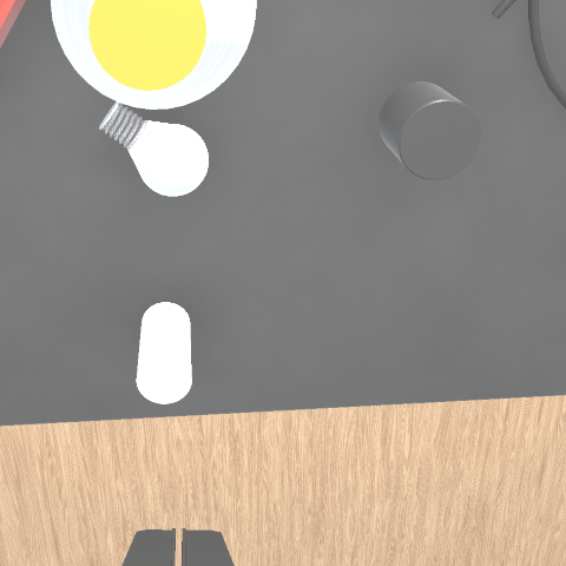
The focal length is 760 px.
how far ahead of the gripper tips is the cylinder located at (x=164, y=354) along its axis
22.0 cm
Check the distance from my fingertips to the bulb.
24.3 cm
How far should I advance the hand so its fingertips are level with the spot at (x=472, y=0)?
27.4 cm
Alignment to the spot at (x=472, y=0), two components please: lateral and vertical.
right: 13.5 cm, up: 6.5 cm
How far are the gripper fingertips from the spot at (x=462, y=388)?
35.8 cm
